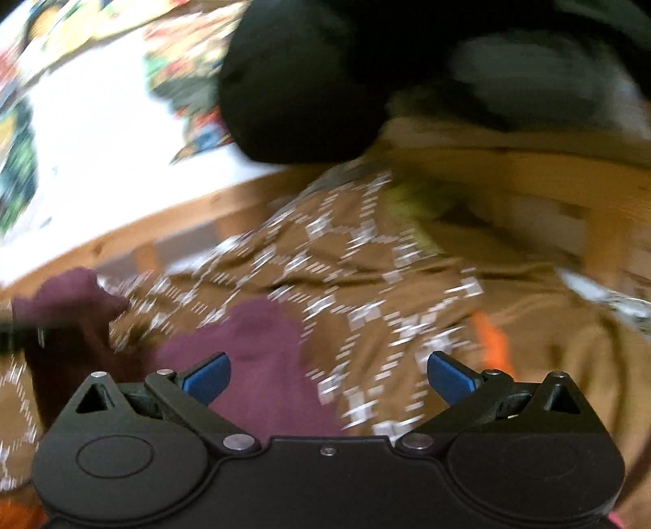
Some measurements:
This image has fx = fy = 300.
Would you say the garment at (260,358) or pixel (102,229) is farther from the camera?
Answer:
pixel (102,229)
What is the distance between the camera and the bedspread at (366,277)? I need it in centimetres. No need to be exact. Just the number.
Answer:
33
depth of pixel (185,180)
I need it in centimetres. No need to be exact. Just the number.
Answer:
59
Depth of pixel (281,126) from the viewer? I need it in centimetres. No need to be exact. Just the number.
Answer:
33
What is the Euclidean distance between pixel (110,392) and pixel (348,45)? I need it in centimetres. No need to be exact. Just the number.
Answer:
36
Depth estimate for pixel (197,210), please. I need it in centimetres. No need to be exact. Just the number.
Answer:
56
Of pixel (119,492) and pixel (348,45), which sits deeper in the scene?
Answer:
pixel (348,45)
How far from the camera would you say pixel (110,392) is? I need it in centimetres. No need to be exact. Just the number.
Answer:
6
